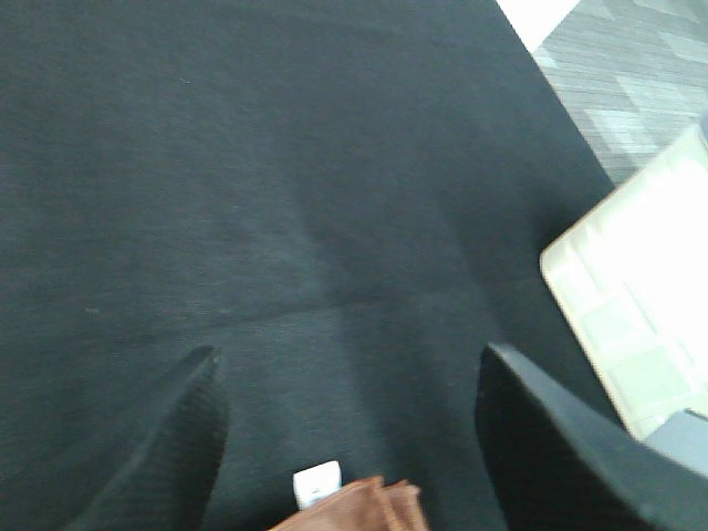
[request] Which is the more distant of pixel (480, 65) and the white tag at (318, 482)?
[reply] Comparing pixel (480, 65) with the white tag at (318, 482), the object at greater depth is pixel (480, 65).
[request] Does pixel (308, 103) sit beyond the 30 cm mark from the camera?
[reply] Yes
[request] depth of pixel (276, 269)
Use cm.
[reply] In this image, the depth of pixel (276, 269) is roughly 39.3 cm.
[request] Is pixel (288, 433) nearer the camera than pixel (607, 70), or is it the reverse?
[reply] In this photo, of pixel (288, 433) and pixel (607, 70), the one closer to the camera is pixel (288, 433).
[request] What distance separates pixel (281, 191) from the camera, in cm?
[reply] Pixel (281, 191) lies at roughly 43.1 cm from the camera.
